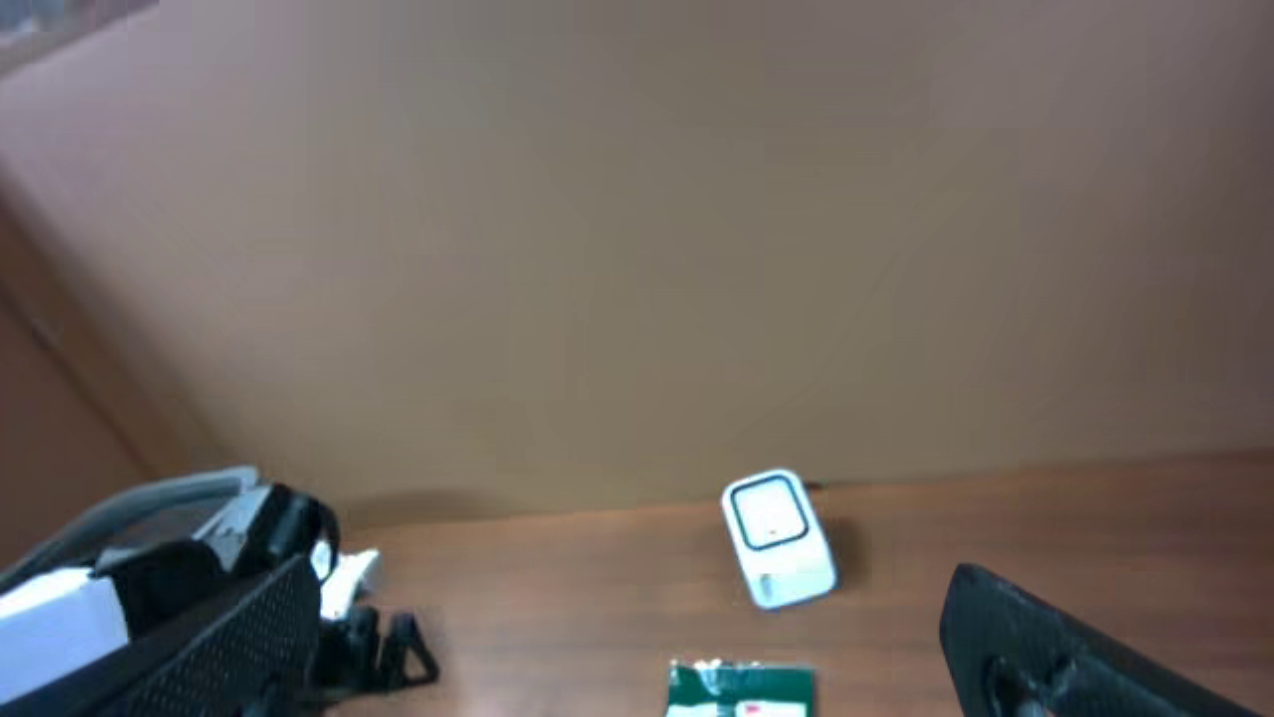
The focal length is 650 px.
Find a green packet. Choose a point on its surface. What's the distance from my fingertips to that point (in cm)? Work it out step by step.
Where the fingertips would meet: pixel (629, 594), depth ≈ 9.5 cm
Green packet: pixel (719, 688), depth ≈ 61.4 cm
Ahead = object depth - fingertip depth = 61.4 - 9.5 = 51.9 cm
Right of the fingertips ≈ 8.5 cm
Down from the fingertips ≈ 28.2 cm
Straight-line distance = √(ahead² + right² + down²) = √(51.9² + 8.5² + 28.2²) = 59.7 cm
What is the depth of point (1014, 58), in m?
0.53
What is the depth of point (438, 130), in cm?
67.8
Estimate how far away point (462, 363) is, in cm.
84.1
